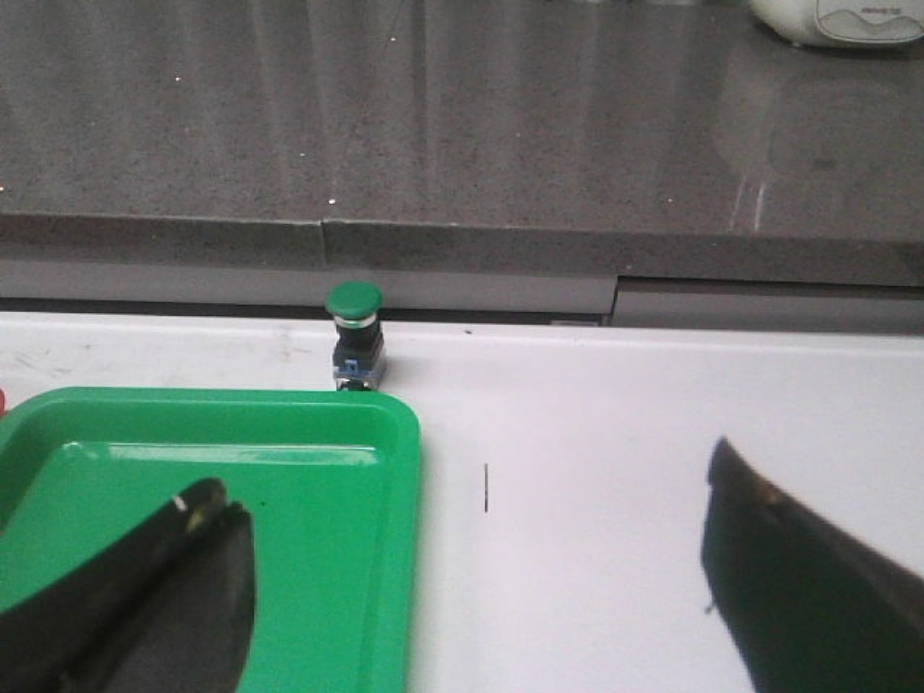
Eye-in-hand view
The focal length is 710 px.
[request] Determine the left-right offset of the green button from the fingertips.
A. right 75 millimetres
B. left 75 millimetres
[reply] B
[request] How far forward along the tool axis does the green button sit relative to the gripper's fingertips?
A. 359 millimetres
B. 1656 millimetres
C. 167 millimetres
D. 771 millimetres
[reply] A
